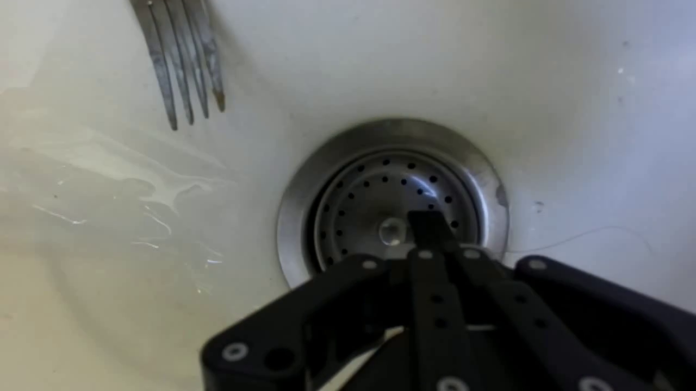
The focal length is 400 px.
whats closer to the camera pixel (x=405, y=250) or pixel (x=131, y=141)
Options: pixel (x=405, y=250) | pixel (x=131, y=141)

pixel (x=131, y=141)

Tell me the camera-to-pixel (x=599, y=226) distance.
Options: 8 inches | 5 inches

8 inches

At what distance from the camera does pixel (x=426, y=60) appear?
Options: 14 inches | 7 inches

7 inches

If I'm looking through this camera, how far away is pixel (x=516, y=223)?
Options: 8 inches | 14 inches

8 inches

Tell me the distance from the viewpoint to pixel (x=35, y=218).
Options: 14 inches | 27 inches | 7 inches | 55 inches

7 inches

